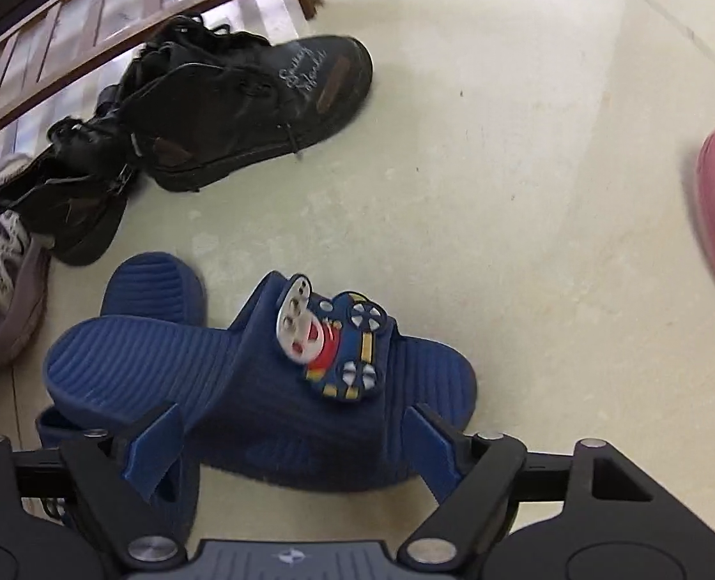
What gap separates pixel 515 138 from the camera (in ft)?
0.881

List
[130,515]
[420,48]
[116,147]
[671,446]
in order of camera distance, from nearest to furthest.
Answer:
[130,515]
[671,446]
[116,147]
[420,48]

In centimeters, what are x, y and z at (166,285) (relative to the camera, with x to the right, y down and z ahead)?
(-10.3, -0.3, 24.4)

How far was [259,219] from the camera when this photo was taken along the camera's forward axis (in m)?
0.280

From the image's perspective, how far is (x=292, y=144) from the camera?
11.20 inches

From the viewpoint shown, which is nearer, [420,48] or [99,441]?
[99,441]

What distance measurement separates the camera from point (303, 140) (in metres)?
0.287

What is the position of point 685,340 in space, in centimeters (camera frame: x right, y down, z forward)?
(17.4, 2.5, 20.6)

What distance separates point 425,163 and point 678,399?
0.193 meters

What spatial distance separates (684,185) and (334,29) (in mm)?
279

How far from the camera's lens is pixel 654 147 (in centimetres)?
24.9

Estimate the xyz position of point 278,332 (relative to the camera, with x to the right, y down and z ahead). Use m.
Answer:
(-0.026, 0.014, 0.154)

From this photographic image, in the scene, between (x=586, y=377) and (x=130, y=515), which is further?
(x=586, y=377)

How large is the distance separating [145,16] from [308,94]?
0.651 ft

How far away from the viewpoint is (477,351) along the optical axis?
8.93 inches

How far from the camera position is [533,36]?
0.982 ft

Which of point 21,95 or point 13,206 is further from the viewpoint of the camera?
point 21,95

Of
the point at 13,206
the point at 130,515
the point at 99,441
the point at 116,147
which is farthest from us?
the point at 116,147

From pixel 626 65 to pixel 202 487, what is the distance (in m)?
0.387

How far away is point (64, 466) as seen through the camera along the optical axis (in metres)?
0.072

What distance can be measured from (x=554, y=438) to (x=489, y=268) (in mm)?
92

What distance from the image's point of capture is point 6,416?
0.861 ft

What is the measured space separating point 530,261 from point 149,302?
8.06 inches
